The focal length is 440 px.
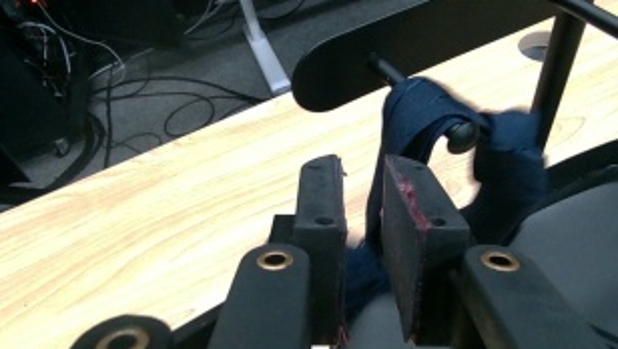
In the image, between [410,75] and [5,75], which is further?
[5,75]

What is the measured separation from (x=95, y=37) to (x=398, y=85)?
1.814 metres

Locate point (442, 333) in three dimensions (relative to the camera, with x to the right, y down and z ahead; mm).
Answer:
(25, 30, 81)

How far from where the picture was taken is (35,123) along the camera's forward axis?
1327 mm

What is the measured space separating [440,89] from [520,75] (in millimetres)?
317

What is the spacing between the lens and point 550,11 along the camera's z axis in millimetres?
145

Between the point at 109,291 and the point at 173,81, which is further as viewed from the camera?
the point at 173,81

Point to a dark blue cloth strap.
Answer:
[424, 113]

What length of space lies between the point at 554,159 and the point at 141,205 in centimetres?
32.8

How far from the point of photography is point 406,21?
121 millimetres

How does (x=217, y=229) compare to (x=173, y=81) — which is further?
(x=173, y=81)

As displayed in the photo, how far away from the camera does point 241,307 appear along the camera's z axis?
61 mm

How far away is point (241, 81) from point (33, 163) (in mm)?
728

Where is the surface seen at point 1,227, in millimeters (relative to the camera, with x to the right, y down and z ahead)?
(-267, 46, 381)

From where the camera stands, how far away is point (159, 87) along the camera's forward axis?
1580 mm

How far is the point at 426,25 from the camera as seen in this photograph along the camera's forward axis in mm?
125

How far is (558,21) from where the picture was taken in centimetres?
16.9

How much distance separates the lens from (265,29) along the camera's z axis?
5.577 ft
